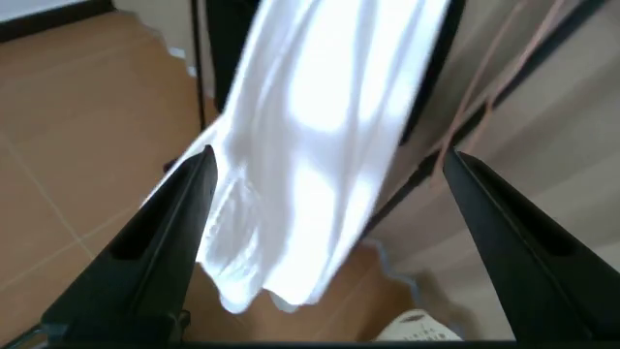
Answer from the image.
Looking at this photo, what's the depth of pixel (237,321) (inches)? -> 45.1 in.
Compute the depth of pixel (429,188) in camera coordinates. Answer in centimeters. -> 96.1 cm.
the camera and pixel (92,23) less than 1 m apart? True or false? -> False.
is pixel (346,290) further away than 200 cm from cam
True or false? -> False.
